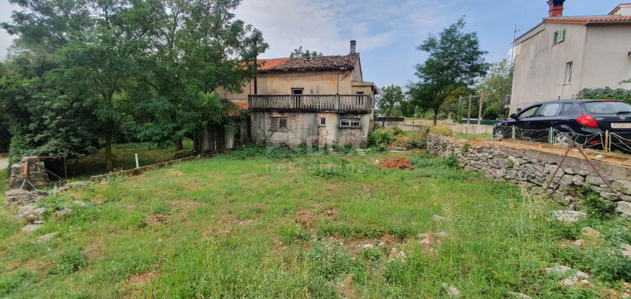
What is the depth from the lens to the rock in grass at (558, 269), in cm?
288.0
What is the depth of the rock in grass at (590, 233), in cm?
362.7
